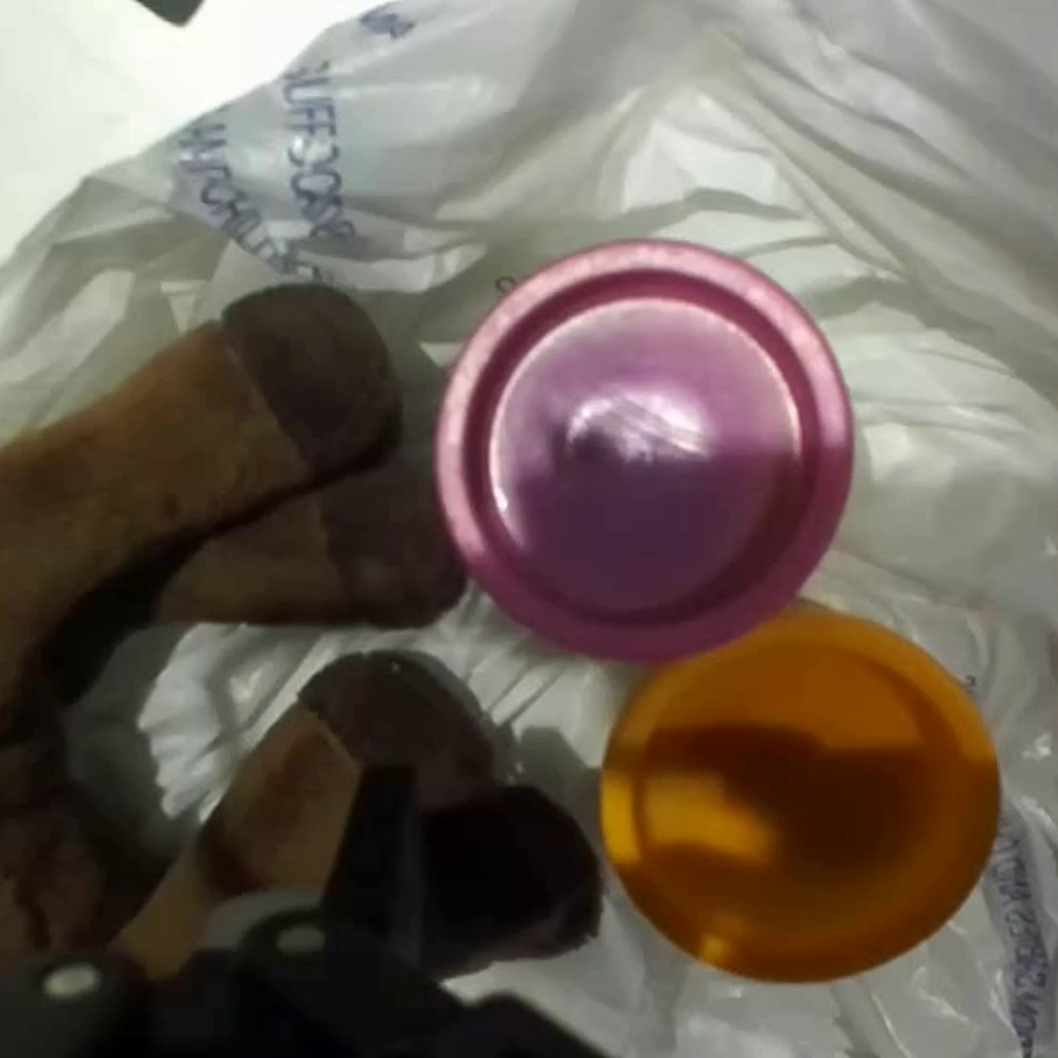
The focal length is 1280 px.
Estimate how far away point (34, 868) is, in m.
0.190
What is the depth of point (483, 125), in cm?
15.0
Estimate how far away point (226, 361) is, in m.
0.175
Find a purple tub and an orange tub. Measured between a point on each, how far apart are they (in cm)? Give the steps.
Purple tub: at (644, 453), depth ≈ 16.1 cm
Orange tub: at (801, 794), depth ≈ 17.5 cm
Offset in the image plane ≈ 5.0 cm
Depth offset = 17.5 - 16.1 = 1.4 cm
Straight-line distance = √(offset in the image plane² + depth offset²) = √(5.0² + 1.4²) = 5.2 cm
